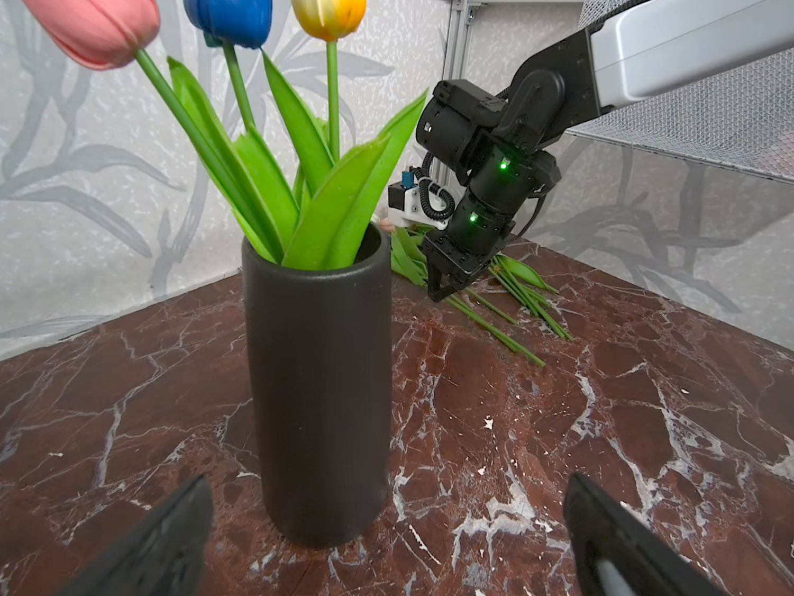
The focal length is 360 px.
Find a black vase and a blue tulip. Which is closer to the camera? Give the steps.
Black vase: pixel (317, 316), depth ≈ 15.9 cm
Blue tulip: pixel (228, 3), depth ≈ 13.6 cm
Comparison: 13.6 < 15.9
Closer to the camera: blue tulip
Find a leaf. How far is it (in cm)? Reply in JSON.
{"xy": [345, 181], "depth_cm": 14.6}
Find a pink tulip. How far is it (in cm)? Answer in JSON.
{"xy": [98, 16], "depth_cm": 11.4}
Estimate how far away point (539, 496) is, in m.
0.302
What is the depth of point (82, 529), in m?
0.260
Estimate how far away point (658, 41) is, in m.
0.235
